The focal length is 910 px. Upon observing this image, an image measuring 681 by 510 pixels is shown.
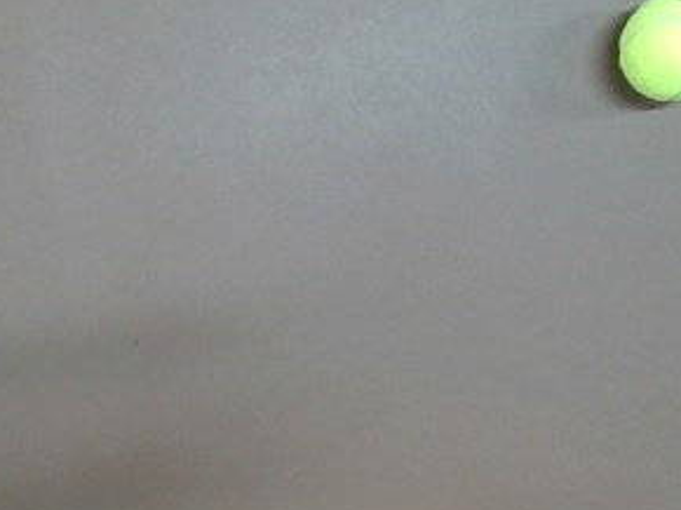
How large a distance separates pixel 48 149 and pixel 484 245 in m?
0.304

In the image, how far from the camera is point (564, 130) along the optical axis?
0.644 meters

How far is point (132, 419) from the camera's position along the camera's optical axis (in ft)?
2.069

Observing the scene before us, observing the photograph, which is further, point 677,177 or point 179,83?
point 677,177

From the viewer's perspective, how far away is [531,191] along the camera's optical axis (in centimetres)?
64.6

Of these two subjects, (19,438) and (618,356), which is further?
(618,356)

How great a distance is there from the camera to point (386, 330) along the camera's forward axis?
644 mm

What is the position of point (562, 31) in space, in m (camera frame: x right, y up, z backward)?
(0.144, 0.144, -0.637)

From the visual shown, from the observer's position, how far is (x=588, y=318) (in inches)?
25.95

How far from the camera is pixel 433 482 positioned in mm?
659

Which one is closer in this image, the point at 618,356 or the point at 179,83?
the point at 179,83

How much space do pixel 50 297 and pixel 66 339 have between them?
0.032 metres

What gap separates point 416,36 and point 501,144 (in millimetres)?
91

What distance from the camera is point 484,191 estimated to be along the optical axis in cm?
64.2

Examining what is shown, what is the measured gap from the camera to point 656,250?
2.164ft

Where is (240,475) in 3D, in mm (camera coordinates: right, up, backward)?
(-72, -160, -643)

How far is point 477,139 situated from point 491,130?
0.011 m

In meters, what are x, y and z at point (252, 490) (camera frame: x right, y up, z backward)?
(-0.064, -0.171, -0.645)

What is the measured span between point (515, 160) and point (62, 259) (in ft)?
1.036

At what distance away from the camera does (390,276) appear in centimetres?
64.1

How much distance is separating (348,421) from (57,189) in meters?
0.259
